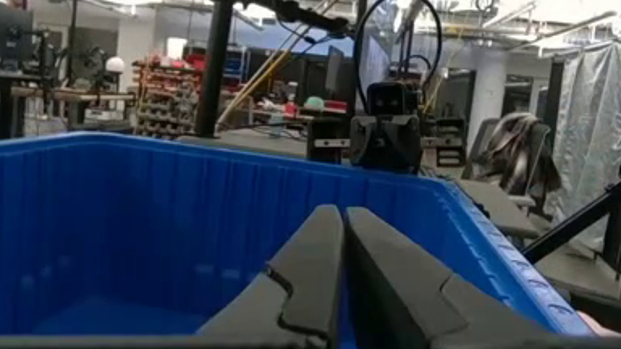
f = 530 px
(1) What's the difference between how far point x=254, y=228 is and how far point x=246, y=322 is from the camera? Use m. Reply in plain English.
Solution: by 0.547 metres
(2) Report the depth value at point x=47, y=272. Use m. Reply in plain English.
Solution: Roughly 0.532 metres from the viewpoint.
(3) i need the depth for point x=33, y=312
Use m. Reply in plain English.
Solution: Approximately 0.513 metres.
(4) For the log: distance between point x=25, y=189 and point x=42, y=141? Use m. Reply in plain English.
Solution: Somewhere around 0.053 metres.
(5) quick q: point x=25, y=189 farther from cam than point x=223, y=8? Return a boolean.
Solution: False
